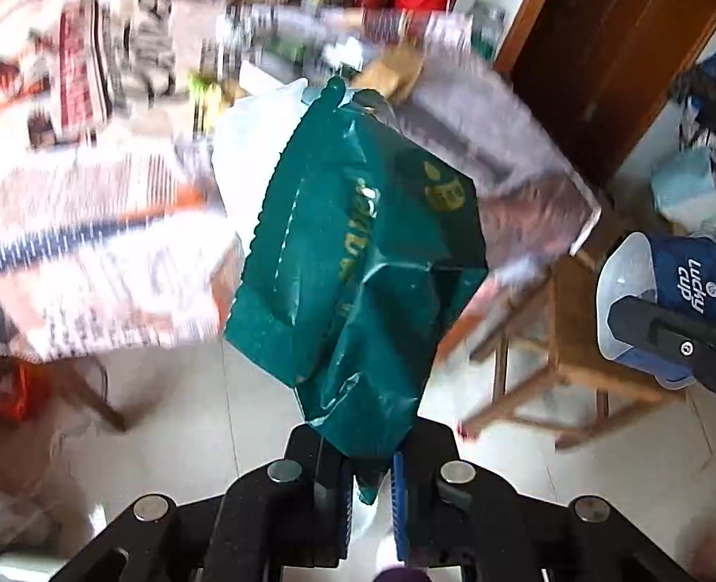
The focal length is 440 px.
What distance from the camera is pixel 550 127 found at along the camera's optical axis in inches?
74.26

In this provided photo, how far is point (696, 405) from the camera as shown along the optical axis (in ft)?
4.098

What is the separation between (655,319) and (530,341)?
0.983 m

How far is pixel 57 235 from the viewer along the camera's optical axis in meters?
0.290

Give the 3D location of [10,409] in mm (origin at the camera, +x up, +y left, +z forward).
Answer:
(-248, 713, 657)

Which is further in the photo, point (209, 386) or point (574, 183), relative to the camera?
point (209, 386)

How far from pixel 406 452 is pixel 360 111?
69mm

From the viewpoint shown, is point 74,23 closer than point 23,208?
No

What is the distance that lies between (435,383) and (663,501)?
0.897 m

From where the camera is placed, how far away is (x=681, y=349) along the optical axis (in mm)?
125

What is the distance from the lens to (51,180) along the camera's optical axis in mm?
314

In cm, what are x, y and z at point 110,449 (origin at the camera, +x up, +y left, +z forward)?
(-36.2, 56.5, 82.8)

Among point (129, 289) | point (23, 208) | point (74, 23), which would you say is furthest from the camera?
point (74, 23)

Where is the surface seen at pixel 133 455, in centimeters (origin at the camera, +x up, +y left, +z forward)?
(-37.3, 50.7, 83.9)

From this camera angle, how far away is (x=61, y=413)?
0.835 m

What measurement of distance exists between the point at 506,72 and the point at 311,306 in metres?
1.317

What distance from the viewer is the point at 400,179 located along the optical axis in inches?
2.86

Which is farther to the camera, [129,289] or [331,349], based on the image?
[129,289]

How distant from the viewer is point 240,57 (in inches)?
18.45

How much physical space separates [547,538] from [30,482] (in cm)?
111.0

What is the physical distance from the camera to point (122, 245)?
1.022ft

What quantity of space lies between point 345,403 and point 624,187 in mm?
2080

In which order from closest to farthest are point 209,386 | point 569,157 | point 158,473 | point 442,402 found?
point 158,473 → point 209,386 → point 442,402 → point 569,157
